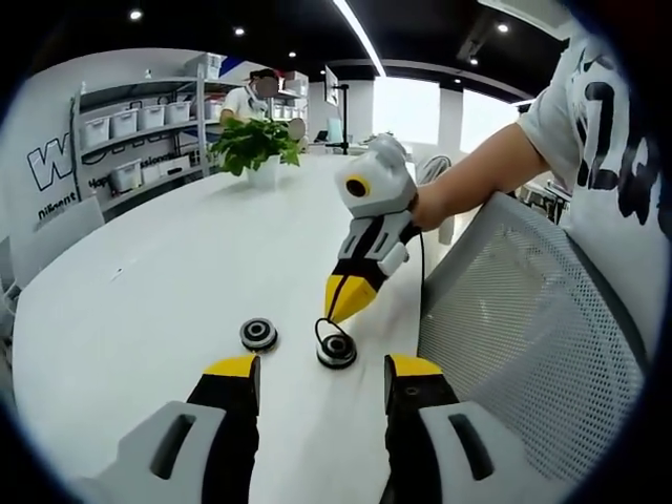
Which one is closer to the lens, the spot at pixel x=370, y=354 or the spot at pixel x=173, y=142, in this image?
the spot at pixel x=370, y=354
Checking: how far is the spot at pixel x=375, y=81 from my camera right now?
417.0 centimeters
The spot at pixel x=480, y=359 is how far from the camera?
18.2 centimeters
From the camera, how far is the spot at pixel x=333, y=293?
21.3 centimeters
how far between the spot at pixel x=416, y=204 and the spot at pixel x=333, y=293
14.1 centimeters
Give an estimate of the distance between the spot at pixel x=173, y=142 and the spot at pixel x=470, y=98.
607.8 centimeters
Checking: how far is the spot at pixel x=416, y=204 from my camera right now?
24.3 centimeters
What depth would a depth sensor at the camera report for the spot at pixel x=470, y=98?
356.2 centimeters
